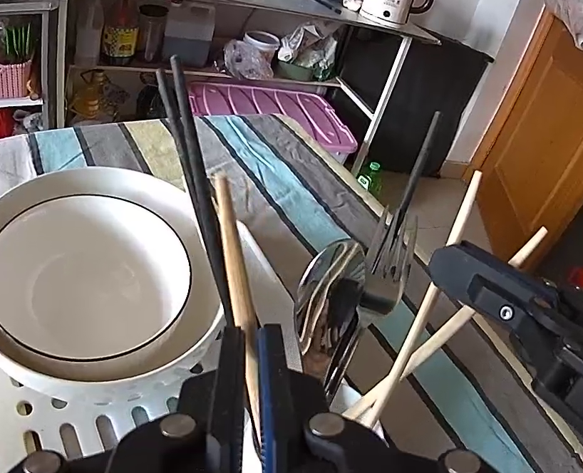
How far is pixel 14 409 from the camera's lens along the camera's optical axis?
20.4 cm

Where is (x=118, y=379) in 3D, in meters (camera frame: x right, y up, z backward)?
(-0.075, -0.064, -0.176)

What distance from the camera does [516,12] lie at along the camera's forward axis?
5.085ft

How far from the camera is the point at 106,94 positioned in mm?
1318

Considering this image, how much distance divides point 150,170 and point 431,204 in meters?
1.689

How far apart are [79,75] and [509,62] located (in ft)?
5.879

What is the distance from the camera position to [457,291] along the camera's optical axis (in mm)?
159

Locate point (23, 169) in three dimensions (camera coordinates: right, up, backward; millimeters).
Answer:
(-248, 62, -349)

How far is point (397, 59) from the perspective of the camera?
1.278 m

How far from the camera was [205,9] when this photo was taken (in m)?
1.242

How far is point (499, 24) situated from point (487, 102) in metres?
0.386

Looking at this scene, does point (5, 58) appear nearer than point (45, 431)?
No

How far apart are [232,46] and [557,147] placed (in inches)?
49.85

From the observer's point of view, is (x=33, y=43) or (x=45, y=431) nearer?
(x=45, y=431)

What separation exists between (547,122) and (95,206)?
70.68 inches

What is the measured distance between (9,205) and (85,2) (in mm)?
1145

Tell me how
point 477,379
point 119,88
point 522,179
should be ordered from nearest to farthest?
point 477,379, point 119,88, point 522,179

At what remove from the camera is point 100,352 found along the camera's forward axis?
7.69 inches

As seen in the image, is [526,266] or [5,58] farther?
[526,266]

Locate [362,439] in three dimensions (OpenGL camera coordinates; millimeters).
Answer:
(14, -38, -76)

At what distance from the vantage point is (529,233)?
153.9 centimetres

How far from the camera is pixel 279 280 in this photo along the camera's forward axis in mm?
327

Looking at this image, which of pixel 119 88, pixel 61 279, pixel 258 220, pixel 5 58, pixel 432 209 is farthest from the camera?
pixel 432 209
